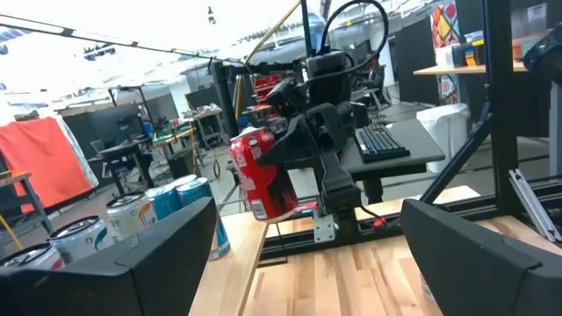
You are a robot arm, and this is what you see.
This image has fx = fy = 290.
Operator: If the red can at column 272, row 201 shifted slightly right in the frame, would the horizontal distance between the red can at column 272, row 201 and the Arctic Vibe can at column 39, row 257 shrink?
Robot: no
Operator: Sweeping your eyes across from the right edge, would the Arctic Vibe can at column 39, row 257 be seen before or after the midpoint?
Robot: after
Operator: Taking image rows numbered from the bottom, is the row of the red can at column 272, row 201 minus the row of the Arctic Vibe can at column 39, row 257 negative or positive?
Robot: positive
